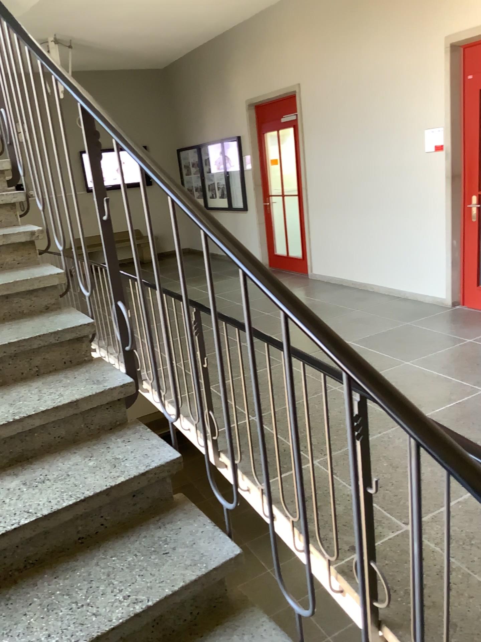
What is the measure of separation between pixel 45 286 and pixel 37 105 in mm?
706

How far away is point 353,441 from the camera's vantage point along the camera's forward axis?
45.9 inches

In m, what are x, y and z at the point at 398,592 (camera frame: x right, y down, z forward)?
(0.52, 0.91, 1.74)

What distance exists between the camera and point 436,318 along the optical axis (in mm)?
4844

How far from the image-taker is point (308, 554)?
2.20m

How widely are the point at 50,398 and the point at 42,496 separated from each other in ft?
1.18

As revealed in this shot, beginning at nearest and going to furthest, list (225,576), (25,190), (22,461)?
(225,576)
(22,461)
(25,190)

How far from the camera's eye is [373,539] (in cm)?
180

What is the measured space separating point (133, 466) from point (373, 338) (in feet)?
10.9

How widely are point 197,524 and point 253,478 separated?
1.23 meters

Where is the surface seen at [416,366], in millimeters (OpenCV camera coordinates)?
(1318, 390, 3969)

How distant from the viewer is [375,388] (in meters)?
0.94

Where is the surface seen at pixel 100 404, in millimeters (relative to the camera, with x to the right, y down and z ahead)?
(-470, 303, 1793)

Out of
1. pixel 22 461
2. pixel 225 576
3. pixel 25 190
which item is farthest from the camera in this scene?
pixel 25 190

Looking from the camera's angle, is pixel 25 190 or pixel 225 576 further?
pixel 25 190

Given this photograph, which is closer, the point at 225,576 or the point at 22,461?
the point at 225,576

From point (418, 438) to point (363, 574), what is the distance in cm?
117

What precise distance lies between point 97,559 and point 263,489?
1296mm

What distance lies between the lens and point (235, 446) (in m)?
2.76

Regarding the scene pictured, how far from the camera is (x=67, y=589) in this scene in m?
1.33

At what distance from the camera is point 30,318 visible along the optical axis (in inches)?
83.7

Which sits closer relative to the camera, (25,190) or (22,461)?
(22,461)

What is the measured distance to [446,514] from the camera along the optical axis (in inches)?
58.3
